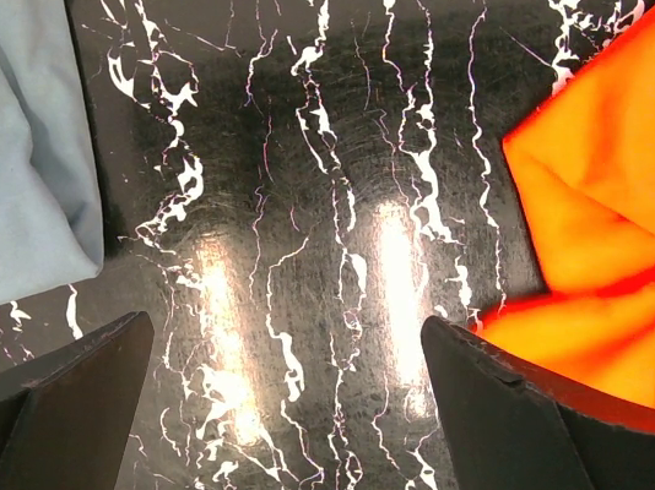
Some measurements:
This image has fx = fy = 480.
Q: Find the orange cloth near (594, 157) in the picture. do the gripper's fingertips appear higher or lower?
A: Lower.
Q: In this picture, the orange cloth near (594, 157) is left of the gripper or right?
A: Right.
